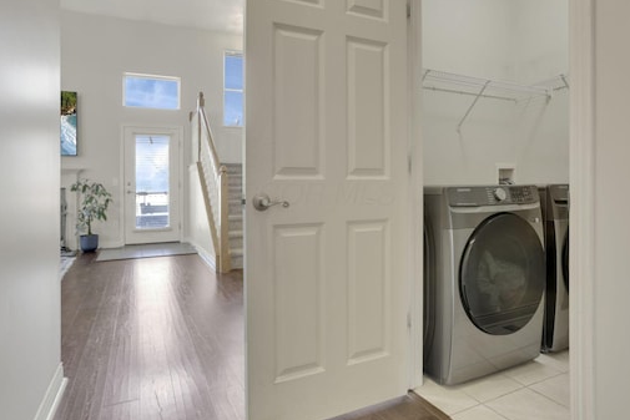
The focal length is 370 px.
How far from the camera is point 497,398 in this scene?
1.85 meters

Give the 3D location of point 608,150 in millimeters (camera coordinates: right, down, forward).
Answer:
(760, -156, 959)

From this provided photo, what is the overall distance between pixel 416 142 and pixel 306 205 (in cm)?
66

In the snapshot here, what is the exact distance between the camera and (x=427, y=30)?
272 centimetres

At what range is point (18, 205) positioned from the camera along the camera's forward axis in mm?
1325

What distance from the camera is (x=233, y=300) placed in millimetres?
3374

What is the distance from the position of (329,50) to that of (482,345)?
65.3 inches

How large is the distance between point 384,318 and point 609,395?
2.90 ft

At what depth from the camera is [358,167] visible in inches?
65.6

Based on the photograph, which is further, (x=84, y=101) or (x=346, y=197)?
(x=84, y=101)

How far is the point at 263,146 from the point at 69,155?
5882 millimetres

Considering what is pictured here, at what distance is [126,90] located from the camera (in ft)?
20.6

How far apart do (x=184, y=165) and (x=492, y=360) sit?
5.93 m

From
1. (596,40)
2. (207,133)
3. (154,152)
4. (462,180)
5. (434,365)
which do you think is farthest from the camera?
(154,152)

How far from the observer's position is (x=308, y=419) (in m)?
1.60

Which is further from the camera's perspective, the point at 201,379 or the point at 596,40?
the point at 201,379

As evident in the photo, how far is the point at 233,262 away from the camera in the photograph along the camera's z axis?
4.57 metres

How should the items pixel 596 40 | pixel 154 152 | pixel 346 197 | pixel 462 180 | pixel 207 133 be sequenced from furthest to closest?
pixel 154 152, pixel 207 133, pixel 462 180, pixel 346 197, pixel 596 40

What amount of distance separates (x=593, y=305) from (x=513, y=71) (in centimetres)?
268

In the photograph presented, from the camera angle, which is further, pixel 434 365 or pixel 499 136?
pixel 499 136

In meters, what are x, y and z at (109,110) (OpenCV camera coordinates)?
(-3.43, -1.67, 6.16)

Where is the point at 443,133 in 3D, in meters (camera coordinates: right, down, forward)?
(0.97, -0.58, 2.80)

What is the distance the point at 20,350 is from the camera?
133 cm
